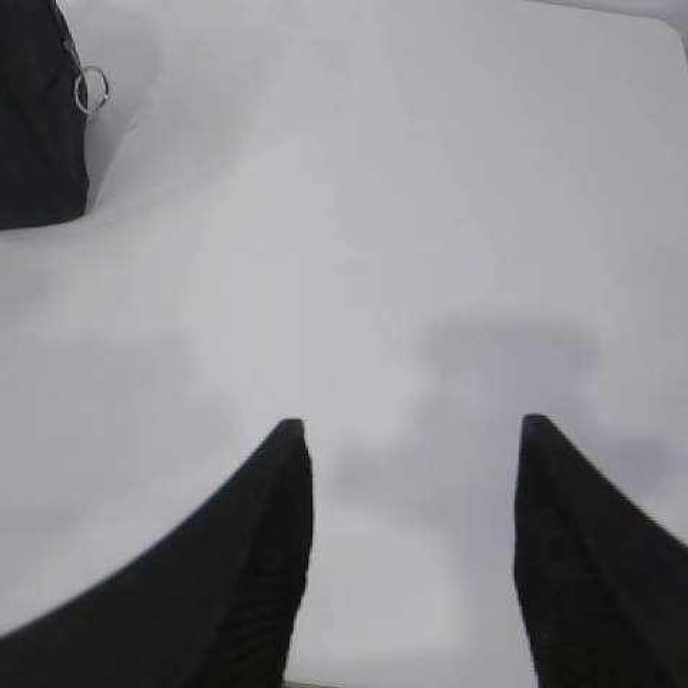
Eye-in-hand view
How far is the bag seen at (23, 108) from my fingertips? 37.2 centimetres.
